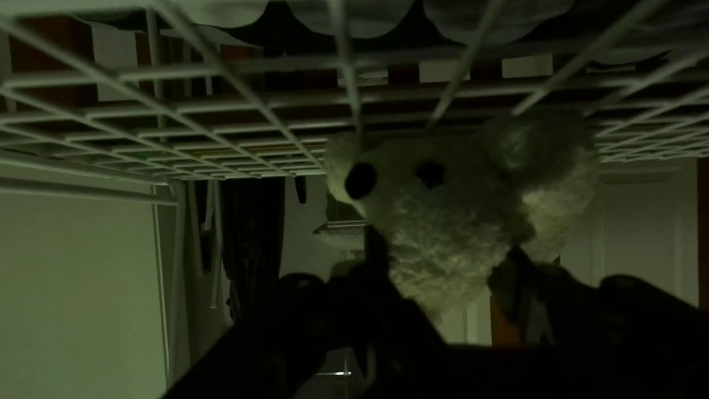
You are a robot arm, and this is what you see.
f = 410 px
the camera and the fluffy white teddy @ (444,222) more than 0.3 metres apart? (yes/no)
No.
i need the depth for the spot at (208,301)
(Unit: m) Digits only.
1.69
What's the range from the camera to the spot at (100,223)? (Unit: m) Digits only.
1.25
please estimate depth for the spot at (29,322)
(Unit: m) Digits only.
1.25
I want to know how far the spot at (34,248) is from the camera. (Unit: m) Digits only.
1.24
